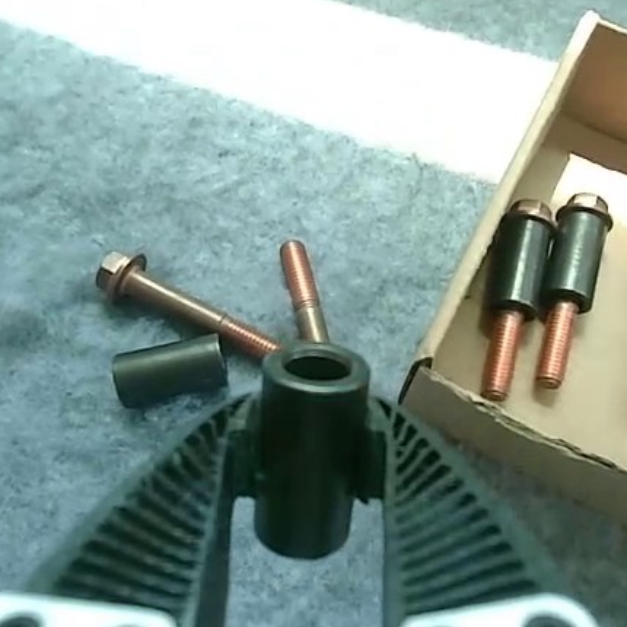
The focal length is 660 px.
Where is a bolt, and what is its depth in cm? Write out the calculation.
Location: (121, 277)
Endpoints: (99, 267), (250, 325)
Size in pixels = √((250 - 99)² + (325 - 267)²) = 162 px
Physical size ≈ 5.5 cm
Distance from the camera = focal length · physical size / size in pixels = 660 · 5.5 / 162 = 22.4 cm
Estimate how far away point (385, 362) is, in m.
0.232
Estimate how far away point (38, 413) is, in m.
0.216
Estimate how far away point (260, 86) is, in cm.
28.3
